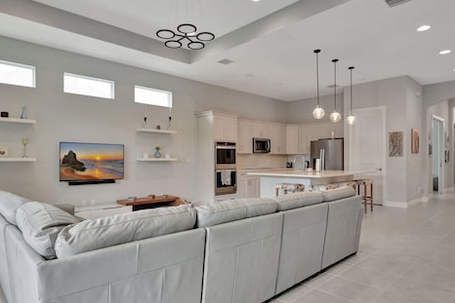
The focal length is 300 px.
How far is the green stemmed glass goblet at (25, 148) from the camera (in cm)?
476.2
